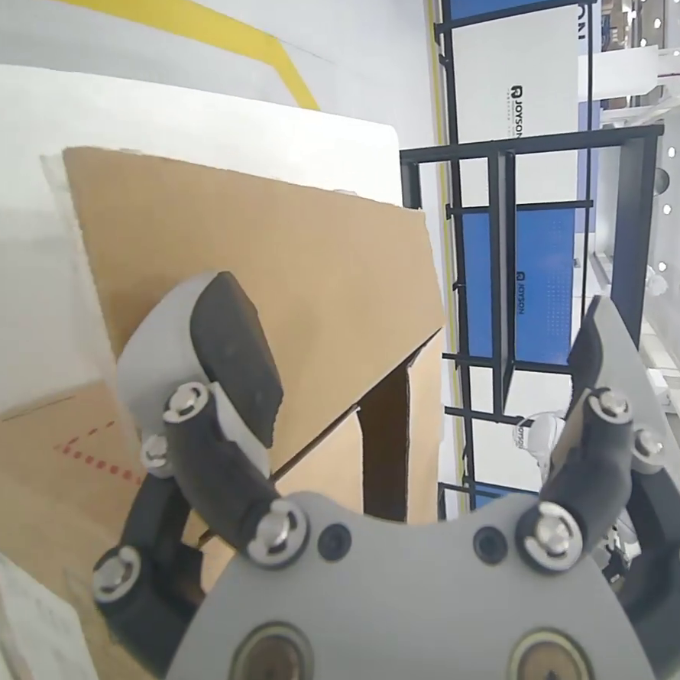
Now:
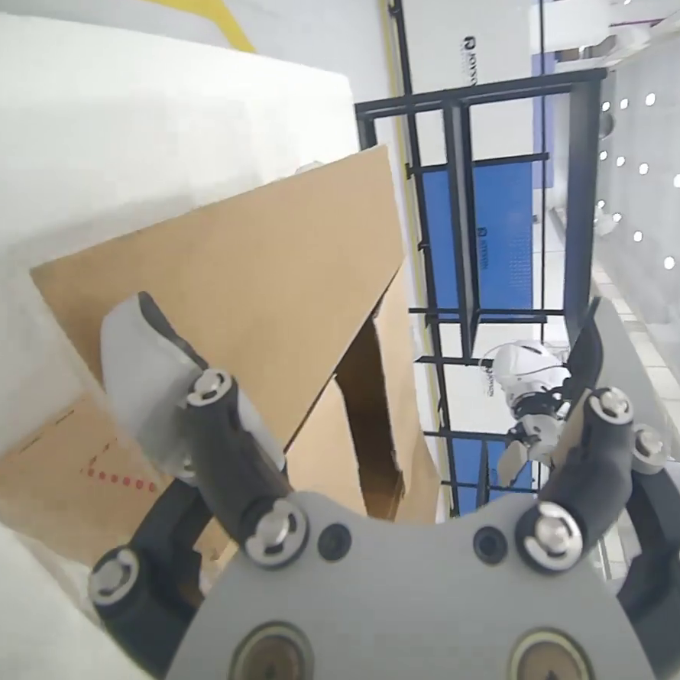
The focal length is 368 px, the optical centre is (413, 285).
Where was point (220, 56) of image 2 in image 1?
[274, 110]
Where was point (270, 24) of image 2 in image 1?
[326, 71]
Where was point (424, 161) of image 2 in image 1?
[465, 203]
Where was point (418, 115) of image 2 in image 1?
[462, 161]
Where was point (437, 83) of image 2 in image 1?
[483, 131]
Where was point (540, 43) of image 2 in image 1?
[588, 91]
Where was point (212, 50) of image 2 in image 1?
[267, 104]
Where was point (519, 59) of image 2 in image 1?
[565, 108]
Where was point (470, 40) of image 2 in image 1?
[517, 89]
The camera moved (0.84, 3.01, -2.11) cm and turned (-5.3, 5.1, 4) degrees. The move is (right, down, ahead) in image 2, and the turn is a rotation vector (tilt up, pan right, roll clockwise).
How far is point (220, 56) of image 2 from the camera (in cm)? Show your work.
In image 1: (274, 110)
Lens distortion: too large to triangulate
Estimated depth ≈ 35.3 cm
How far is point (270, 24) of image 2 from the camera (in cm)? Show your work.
In image 1: (326, 71)
Lens distortion: too large to triangulate
Estimated depth ≈ 140.4 cm
